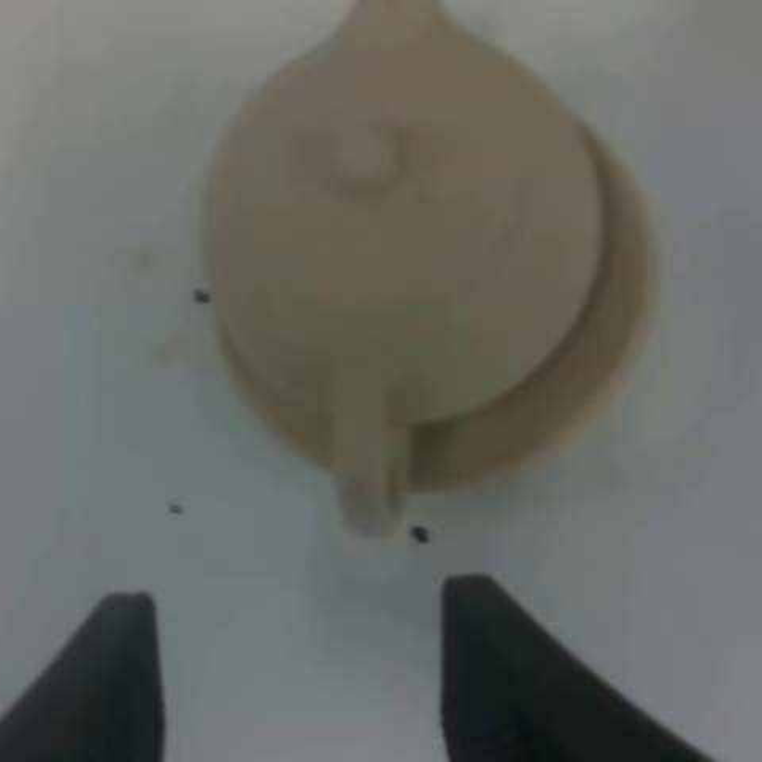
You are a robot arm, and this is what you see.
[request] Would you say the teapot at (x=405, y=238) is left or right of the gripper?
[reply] right
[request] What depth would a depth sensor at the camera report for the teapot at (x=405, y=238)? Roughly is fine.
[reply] approx. 20 centimeters
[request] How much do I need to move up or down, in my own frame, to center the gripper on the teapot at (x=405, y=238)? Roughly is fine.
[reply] up 2 centimeters
